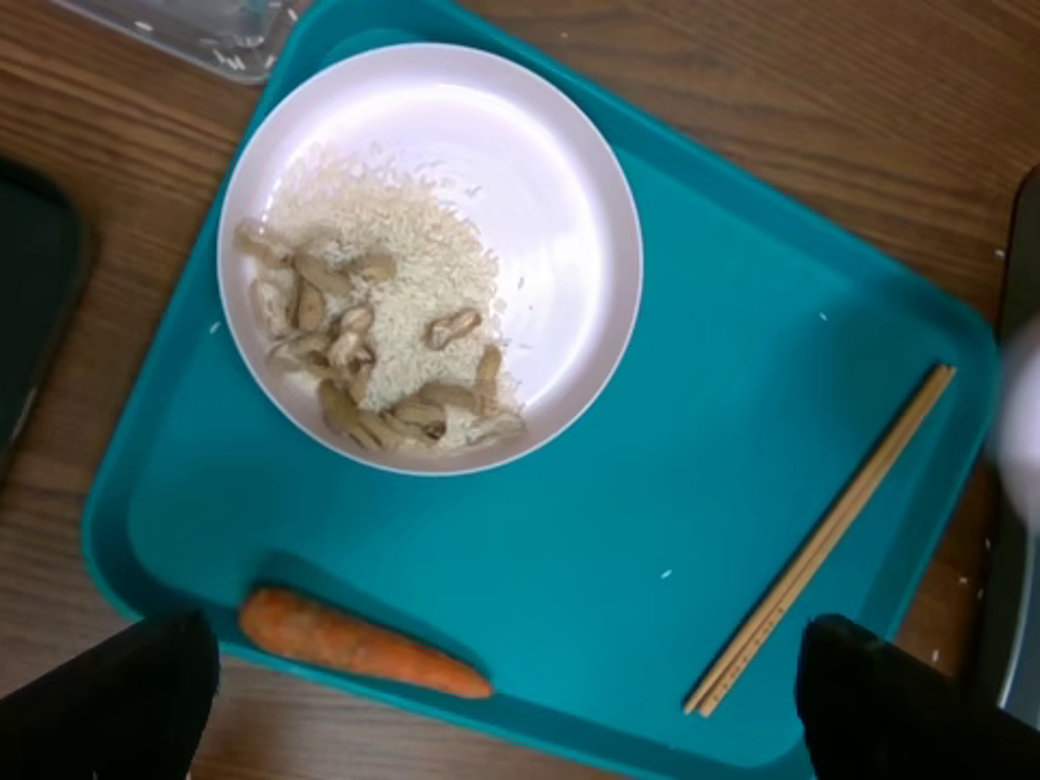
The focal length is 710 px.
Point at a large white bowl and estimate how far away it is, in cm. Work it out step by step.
Location: (427, 100)
Endpoints: (429, 44), (429, 473)
Apparent size = 473 − 44 = 429 px
Actual size ≈ 18.5 cm
Distance = focal length × actual size / apparent size = 710 × 18.5 / 429 = 30.6 cm
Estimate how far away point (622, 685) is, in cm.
37.6
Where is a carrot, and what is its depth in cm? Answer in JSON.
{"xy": [297, 629], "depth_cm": 30.5}
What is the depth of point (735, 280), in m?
0.363
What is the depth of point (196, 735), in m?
0.092
